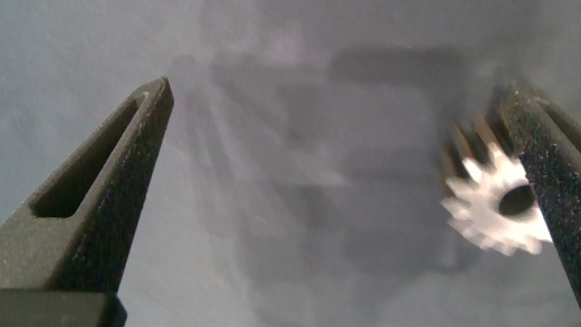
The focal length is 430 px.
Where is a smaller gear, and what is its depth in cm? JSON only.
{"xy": [491, 206], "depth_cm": 13.5}
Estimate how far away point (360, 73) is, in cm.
14.2
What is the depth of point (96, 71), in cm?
15.1
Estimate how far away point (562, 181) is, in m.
0.09
